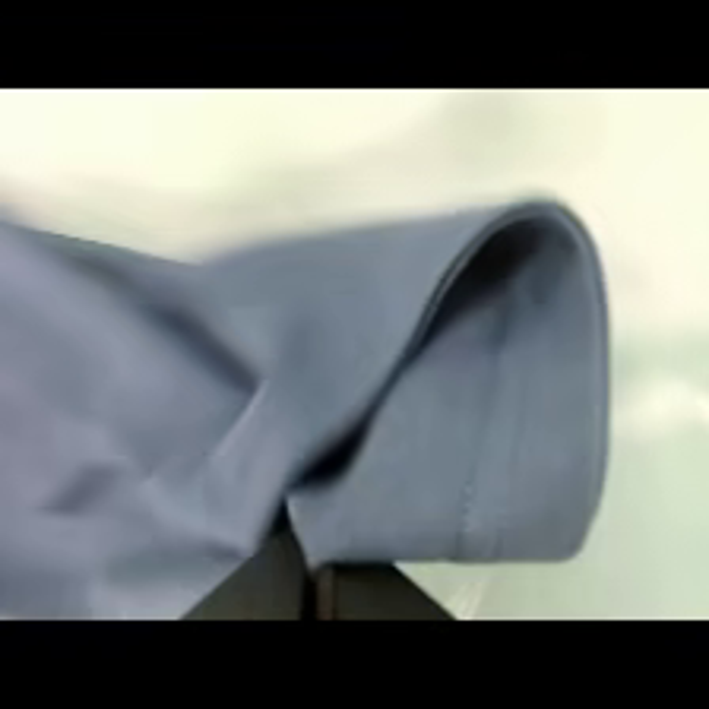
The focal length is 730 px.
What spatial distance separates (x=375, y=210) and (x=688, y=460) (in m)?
0.107

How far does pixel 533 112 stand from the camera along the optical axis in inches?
6.81

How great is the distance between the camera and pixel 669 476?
0.192m

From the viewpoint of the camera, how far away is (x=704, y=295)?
16.9cm

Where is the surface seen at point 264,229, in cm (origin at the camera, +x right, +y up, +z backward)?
(-1.4, 5.2, -23.1)

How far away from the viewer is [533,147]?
0.574ft

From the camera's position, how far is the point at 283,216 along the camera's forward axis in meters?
0.225

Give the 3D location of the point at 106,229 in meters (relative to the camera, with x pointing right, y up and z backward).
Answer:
(-0.075, 0.061, -0.270)

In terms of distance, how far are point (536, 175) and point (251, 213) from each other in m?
0.091

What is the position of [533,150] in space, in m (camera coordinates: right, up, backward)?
(0.054, 0.059, -0.175)

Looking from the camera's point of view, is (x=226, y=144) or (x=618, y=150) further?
(x=226, y=144)

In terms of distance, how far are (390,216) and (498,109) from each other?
1.63 inches

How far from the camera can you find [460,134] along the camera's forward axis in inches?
7.20

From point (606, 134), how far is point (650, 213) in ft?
0.069

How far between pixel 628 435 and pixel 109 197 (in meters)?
0.191

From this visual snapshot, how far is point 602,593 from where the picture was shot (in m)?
0.216

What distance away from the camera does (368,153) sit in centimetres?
19.8

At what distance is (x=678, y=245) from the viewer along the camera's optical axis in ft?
0.557

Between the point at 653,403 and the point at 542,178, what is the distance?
64mm

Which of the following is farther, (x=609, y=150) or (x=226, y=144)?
(x=226, y=144)
